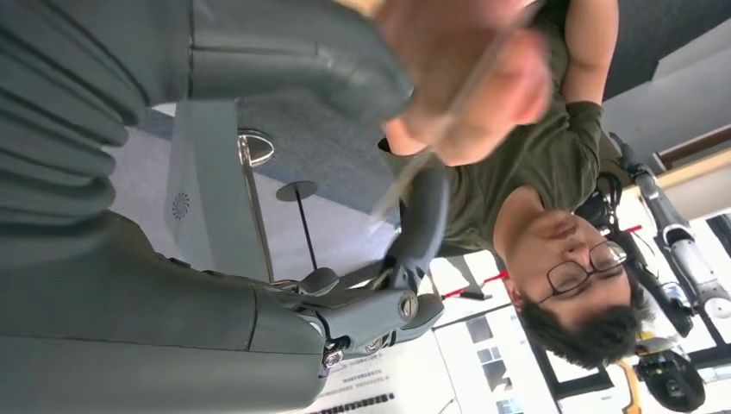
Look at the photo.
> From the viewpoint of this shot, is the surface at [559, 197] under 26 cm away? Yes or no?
no
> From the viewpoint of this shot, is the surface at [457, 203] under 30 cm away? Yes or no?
no
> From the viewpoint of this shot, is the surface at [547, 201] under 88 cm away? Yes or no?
yes
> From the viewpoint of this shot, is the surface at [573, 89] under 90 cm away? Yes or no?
yes
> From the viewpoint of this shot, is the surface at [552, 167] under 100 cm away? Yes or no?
yes
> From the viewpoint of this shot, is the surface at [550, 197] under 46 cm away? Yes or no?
no
